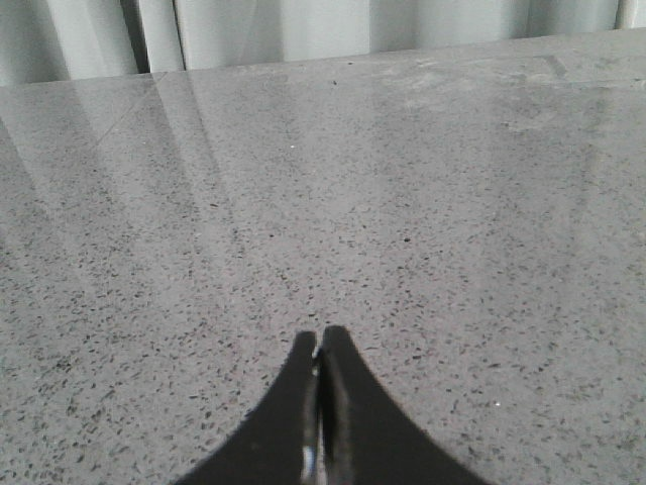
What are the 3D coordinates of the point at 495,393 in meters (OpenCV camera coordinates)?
(0.062, 0.058, 0.177)

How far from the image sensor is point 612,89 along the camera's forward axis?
433mm

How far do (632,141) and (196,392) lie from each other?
12.76 inches

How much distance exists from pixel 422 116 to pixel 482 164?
0.10 metres

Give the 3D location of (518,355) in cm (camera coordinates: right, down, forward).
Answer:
(7.6, 4.7, 19.1)

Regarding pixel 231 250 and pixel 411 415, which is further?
pixel 231 250

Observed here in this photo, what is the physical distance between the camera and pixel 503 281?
22.8cm

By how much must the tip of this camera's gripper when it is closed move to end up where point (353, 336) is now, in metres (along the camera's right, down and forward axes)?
(0.011, 0.012, 0.090)

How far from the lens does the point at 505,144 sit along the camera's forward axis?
0.35 metres

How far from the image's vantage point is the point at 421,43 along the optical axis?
626 mm

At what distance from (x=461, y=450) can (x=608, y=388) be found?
5.9cm

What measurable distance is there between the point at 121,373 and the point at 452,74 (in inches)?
17.28

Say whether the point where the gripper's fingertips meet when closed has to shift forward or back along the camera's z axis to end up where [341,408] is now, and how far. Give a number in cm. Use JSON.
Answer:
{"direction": "back", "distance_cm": 3.6}

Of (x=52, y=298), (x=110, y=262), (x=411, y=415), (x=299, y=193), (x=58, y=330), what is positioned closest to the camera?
(x=411, y=415)

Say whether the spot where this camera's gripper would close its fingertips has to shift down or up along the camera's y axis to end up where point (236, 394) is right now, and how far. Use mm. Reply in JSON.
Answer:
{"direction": "down", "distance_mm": 29}

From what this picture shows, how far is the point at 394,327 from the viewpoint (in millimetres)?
209

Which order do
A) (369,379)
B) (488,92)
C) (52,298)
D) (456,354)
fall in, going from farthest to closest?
1. (488,92)
2. (52,298)
3. (456,354)
4. (369,379)

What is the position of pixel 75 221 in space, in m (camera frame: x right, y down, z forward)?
(-0.153, -0.006, 0.314)

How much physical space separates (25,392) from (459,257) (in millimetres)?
198

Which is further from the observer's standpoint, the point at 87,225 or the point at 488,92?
the point at 488,92

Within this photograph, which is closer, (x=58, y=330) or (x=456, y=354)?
(x=456, y=354)

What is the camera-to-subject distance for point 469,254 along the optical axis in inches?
9.76

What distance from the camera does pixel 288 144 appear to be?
15.47 inches

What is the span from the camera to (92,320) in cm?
23.0

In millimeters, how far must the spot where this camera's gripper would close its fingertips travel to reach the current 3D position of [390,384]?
76

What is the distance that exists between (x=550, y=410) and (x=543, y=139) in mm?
240

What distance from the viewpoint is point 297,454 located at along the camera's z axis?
2.65 inches
